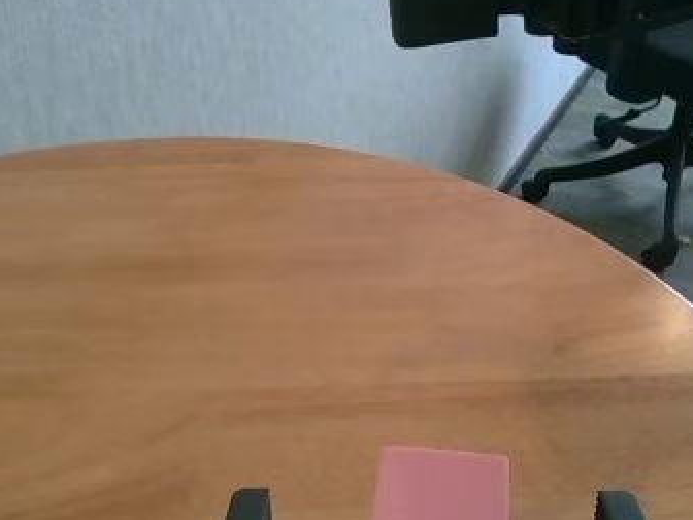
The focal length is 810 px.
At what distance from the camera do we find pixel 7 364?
1.168ft

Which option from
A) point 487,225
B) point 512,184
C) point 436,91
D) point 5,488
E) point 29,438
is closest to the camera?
point 5,488

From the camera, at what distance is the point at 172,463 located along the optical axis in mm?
306

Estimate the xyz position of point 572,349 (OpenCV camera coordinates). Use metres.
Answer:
(0.099, 0.040, 0.349)

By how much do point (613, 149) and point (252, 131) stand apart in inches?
55.11

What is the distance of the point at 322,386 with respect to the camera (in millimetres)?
337

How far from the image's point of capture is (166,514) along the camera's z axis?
0.286 meters

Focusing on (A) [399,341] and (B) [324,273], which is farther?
(B) [324,273]

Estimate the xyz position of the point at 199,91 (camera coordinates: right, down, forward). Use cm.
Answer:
(-14.3, -16.2, 80.7)

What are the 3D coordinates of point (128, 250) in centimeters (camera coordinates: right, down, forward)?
(-11.2, -0.4, 42.5)

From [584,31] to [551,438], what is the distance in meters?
0.207

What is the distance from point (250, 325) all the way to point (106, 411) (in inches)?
2.96

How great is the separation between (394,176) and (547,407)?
0.199 meters

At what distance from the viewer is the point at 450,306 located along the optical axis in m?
0.378

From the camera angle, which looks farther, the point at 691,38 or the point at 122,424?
the point at 691,38

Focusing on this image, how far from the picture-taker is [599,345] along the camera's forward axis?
35.1 cm

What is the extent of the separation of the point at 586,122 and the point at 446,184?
1.861 metres

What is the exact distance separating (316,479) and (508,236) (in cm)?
18.6

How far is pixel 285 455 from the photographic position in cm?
30.6

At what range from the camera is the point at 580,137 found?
7.015ft

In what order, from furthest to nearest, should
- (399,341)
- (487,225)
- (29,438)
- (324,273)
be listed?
1. (487,225)
2. (324,273)
3. (399,341)
4. (29,438)

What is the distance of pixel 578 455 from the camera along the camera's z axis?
0.300 meters

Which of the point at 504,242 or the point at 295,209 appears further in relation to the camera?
the point at 295,209
